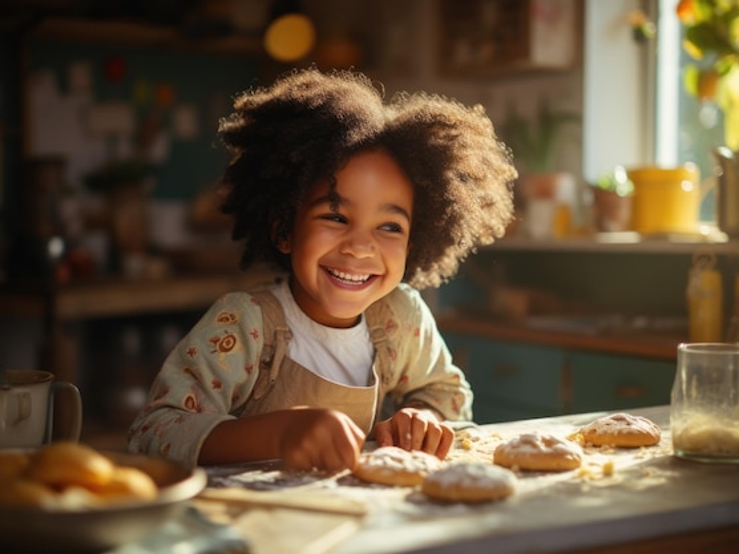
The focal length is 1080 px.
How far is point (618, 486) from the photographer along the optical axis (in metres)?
1.13

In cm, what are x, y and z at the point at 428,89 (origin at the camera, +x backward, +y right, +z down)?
(-409, 22, -71)

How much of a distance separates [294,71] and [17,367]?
2.62 m

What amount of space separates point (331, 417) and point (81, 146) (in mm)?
3635

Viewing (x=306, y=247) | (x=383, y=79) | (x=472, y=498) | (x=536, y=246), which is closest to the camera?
(x=472, y=498)

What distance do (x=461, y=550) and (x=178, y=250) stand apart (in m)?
3.68

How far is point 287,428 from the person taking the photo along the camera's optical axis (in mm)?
1245

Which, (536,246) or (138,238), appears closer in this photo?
(536,246)

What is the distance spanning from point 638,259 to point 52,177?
7.58 feet

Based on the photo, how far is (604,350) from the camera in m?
2.87

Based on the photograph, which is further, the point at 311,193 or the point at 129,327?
the point at 129,327

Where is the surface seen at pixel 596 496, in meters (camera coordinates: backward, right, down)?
(-1.09, 0.23, 0.22)

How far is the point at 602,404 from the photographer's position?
287 centimetres

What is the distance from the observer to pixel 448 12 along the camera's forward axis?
3821 mm

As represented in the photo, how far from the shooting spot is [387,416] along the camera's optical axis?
188 cm

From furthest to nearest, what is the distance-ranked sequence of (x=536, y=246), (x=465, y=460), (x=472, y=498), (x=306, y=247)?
(x=536, y=246) → (x=306, y=247) → (x=465, y=460) → (x=472, y=498)

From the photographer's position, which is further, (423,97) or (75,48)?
(75,48)

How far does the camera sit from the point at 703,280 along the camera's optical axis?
2694 millimetres

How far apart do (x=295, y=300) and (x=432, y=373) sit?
0.26 meters

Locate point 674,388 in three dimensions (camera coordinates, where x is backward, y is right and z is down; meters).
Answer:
(-1.30, 0.37, 0.14)

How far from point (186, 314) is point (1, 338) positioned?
2.56ft

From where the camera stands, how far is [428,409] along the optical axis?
5.69 feet

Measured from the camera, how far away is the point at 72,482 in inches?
36.0
